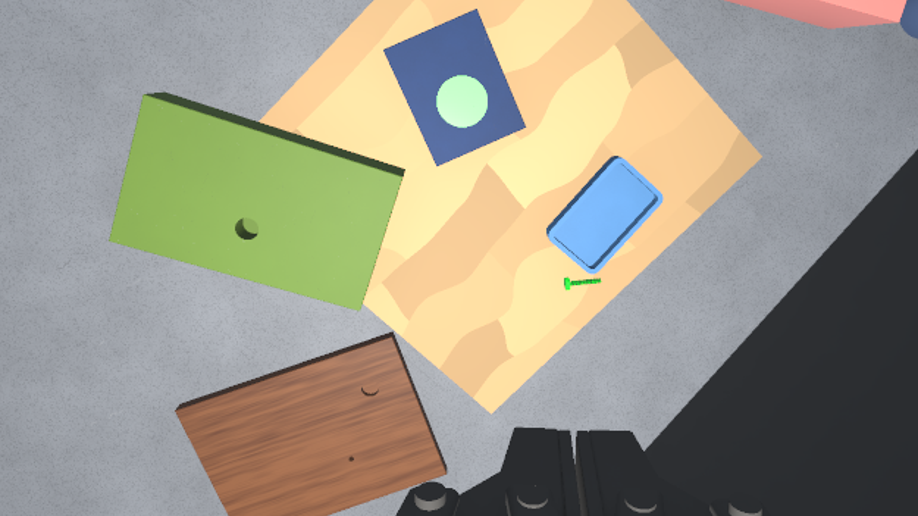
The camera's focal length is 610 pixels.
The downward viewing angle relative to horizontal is 72 degrees.
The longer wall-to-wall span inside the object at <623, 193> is 3 in.
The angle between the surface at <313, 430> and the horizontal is 0 degrees.
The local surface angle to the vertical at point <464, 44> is 90 degrees.
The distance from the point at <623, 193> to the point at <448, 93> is 6 in.
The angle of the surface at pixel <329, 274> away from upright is 90 degrees.
